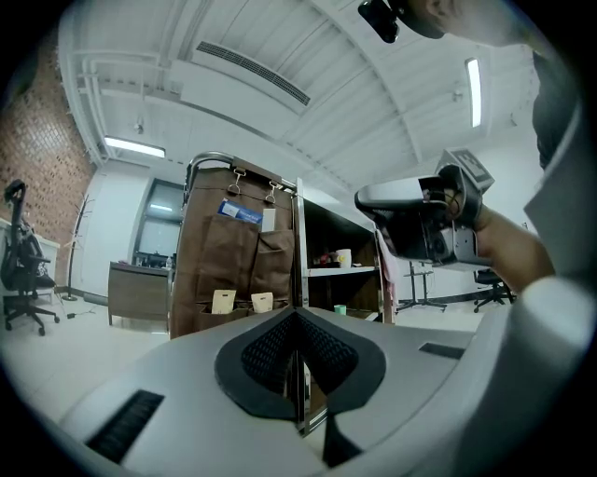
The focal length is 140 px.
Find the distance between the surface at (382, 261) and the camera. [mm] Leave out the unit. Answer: 838
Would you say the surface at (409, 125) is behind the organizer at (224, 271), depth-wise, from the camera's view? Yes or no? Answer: Yes
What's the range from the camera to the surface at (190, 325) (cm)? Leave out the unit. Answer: 22.1
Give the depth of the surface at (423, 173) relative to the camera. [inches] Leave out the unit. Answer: 103.5
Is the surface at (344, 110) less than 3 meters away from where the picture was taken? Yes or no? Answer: Yes
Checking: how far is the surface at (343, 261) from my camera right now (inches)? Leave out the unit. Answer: 24.9
